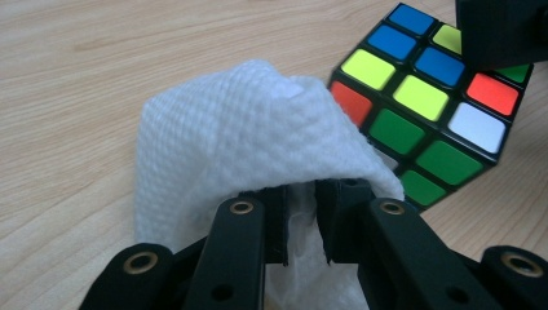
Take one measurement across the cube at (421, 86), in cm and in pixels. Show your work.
Real size ≈ 5.5 cm
Edges: (368, 35), (497, 160)
Size in pixels = √((497 − 368)² + (160 − 35)²) = 180 px
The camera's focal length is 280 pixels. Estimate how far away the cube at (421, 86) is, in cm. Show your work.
Depth = focal length × real size ÷ size in pixels = 280 × 5.5 ÷ 180 = 8.6 cm
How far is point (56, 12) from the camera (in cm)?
18.0
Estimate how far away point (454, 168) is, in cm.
9.0
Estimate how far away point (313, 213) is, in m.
0.086
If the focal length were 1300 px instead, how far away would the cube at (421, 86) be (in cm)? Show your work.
Depth = focal length × real size ÷ size in pixels = 1300 × 5.5 ÷ 180 = 39.7 cm
